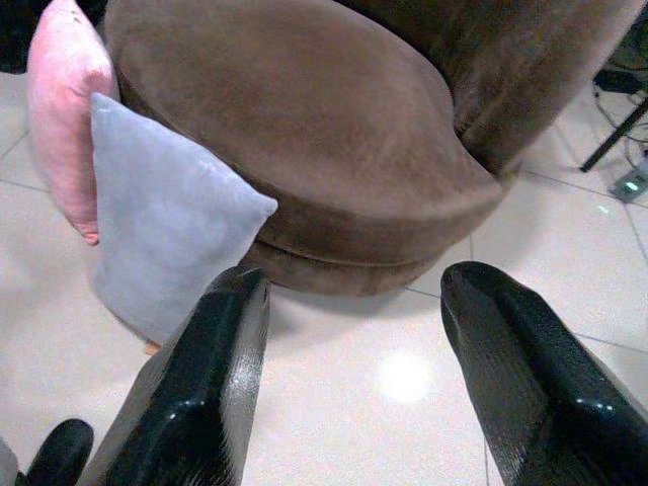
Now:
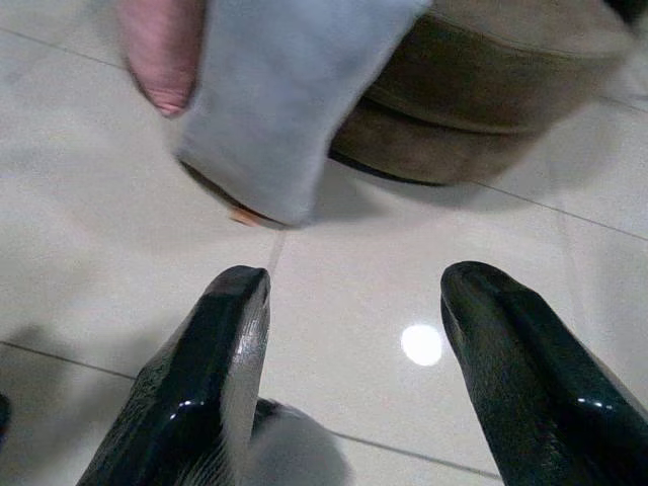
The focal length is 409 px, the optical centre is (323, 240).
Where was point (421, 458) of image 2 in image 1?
out of view
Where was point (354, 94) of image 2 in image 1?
[233, 267]
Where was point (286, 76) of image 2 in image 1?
[162, 262]
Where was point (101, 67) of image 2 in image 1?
[31, 195]
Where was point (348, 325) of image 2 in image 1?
[254, 457]
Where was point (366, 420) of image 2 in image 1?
out of view
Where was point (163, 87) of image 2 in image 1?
[83, 220]
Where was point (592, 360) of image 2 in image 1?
on the gripper
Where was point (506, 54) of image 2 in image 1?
[372, 222]
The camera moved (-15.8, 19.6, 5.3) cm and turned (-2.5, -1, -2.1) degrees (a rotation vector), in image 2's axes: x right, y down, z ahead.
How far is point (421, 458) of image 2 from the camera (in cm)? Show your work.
Match in image 1: out of view, so can't triangulate
Depth by eye ≈ 58.0 cm
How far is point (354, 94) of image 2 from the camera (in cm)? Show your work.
Match in image 1: (233, 267)
Lens distortion: small
With the camera's turn undone = (233, 267) rotated by (2.5, 1, 2.1) degrees = (240, 246)
Shift in y = 246 - 94 = 152 px
Pixels from centre = 246 - 240 = 6 px
Depth = (focal length · move down - pixels from centre · move ahead) / shift = (409 · 19.6 - 6 · 5.3) / 152 = (8016.4 - 31.8) / 152 = 7984.6 / 152 = 52.5 cm
